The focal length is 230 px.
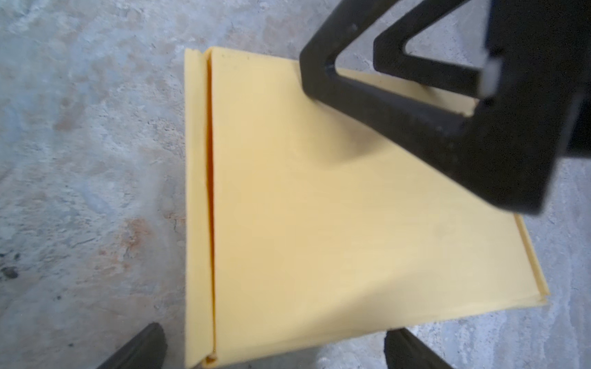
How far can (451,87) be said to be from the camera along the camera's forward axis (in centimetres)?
12.2

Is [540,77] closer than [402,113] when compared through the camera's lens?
Yes

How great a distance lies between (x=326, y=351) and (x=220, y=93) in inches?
4.87

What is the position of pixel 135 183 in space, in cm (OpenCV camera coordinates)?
(-7.8, 0.0, 10.5)

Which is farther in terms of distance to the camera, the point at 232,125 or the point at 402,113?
the point at 232,125

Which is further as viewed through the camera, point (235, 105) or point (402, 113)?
point (235, 105)

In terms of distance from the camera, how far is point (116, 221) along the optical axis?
3.83 inches

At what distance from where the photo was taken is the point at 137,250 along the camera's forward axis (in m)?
0.097

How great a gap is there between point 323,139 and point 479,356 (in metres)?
0.160

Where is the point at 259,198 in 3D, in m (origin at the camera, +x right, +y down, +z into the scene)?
(-0.015, 0.006, 0.089)

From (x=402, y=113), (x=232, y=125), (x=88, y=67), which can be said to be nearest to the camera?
(x=402, y=113)

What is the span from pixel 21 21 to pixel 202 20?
0.290 ft

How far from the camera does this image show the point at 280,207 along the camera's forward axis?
0.299 ft

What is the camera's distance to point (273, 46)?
0.160 m

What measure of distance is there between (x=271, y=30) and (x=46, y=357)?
19.8cm

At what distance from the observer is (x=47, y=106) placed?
0.331ft

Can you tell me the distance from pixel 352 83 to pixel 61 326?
0.140 m

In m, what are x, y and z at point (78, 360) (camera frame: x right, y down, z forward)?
(-0.085, 0.064, 0.078)

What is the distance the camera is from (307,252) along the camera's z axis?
89 millimetres

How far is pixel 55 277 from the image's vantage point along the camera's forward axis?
0.083 m

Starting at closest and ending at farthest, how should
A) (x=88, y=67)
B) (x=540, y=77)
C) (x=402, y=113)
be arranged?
(x=540, y=77)
(x=402, y=113)
(x=88, y=67)

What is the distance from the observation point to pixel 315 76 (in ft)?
0.322

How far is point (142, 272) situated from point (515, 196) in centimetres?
12.6
